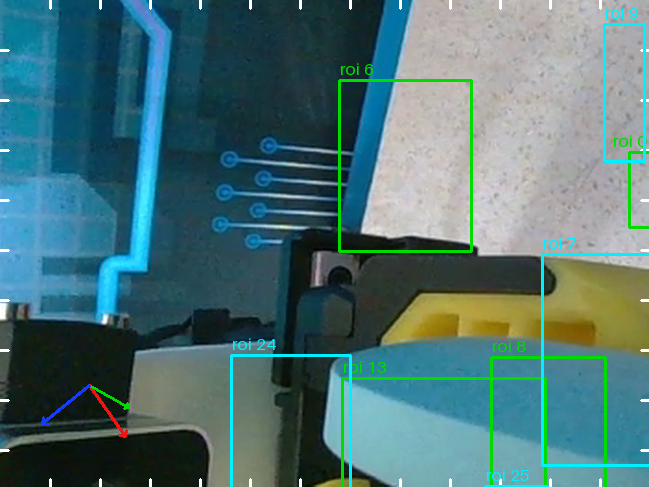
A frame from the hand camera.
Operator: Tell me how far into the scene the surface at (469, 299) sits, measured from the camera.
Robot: 112 mm
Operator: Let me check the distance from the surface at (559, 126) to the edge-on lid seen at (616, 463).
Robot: 462 mm
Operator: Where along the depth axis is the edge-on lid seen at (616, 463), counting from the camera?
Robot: 49 mm
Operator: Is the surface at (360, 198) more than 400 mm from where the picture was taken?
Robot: yep
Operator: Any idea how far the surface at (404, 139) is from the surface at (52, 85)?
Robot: 322 mm
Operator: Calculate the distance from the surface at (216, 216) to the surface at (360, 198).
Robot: 155 mm
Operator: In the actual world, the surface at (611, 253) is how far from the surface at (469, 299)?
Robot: 354 mm
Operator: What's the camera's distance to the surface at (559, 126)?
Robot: 478 mm
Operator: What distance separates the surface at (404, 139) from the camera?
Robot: 681 mm
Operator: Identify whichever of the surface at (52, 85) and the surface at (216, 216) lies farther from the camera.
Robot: the surface at (216, 216)
